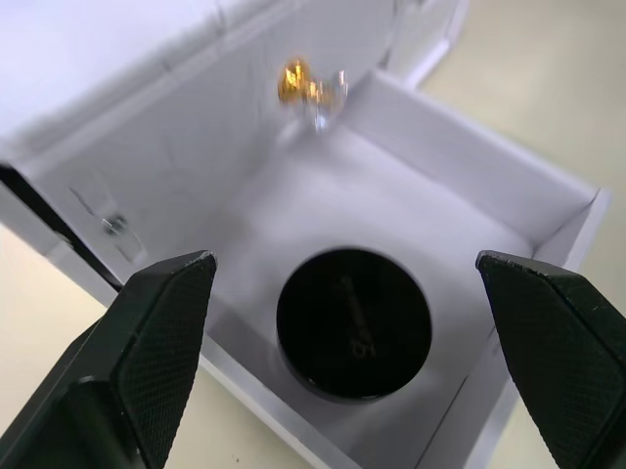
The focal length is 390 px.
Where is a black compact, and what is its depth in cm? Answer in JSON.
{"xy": [352, 322], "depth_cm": 12.0}
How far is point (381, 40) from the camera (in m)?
0.165
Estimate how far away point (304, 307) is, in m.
0.121
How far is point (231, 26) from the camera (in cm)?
9.0
